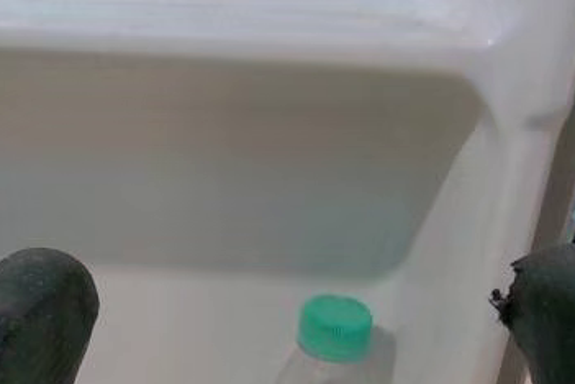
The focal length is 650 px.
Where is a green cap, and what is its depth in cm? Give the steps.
Pixel: (335, 327)
Endpoints: (298, 322), (370, 334)
Apparent size = √((370 - 298)² + (334 - 322)²) = 73 px
True size ≈ 2.9 cm
Depth = focal length · true size / apparent size = 650 · 2.9 / 73 = 25.8 cm
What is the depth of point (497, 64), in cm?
17.3
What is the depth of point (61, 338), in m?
0.087
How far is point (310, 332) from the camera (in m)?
0.255
